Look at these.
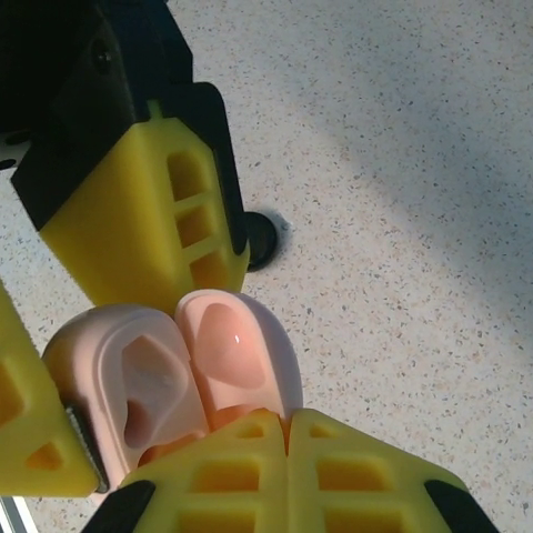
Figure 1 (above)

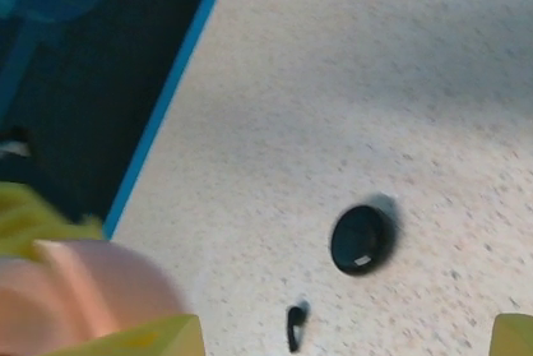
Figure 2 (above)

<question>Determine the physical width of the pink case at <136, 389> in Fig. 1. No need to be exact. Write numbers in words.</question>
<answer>Two centimetres.</answer>
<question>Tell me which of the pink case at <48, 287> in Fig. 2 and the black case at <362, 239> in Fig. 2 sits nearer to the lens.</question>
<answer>The pink case.</answer>
